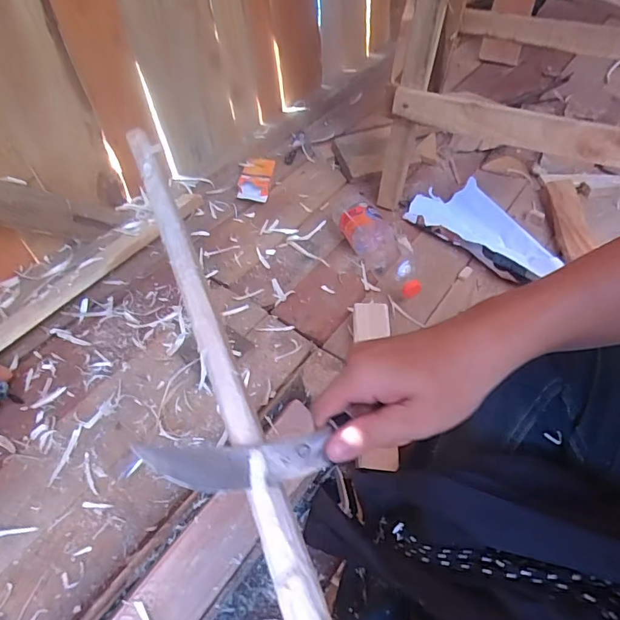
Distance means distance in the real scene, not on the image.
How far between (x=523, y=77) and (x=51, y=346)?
4.120 feet

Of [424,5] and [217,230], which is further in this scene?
[217,230]

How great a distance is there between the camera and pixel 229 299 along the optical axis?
69.2 cm

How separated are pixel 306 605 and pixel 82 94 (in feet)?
2.190

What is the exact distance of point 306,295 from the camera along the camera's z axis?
70.3cm

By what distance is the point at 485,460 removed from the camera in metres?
0.373

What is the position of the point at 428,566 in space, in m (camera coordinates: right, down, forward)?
(0.088, 0.190, 0.354)

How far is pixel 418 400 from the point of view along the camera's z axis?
0.270m

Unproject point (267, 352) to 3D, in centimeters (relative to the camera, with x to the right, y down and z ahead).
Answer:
(-5.7, 5.7, 63.9)

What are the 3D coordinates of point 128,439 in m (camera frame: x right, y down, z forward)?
(-0.209, 0.149, 0.549)

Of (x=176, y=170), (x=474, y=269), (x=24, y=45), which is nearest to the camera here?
(x=24, y=45)

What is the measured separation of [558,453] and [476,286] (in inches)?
15.23

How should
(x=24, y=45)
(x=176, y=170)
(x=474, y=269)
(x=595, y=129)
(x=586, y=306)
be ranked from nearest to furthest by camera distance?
(x=586, y=306)
(x=24, y=45)
(x=595, y=129)
(x=474, y=269)
(x=176, y=170)

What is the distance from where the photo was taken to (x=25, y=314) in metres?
0.609

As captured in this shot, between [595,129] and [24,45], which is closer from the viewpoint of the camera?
[24,45]

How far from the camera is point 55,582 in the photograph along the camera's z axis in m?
0.460

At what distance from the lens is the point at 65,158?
652 mm

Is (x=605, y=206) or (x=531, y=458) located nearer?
(x=531, y=458)

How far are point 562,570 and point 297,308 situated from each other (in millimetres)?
450

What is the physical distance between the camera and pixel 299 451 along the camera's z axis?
28.0cm

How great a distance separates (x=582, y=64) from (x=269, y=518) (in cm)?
139.3

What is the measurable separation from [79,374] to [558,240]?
743mm

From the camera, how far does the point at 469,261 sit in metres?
0.766
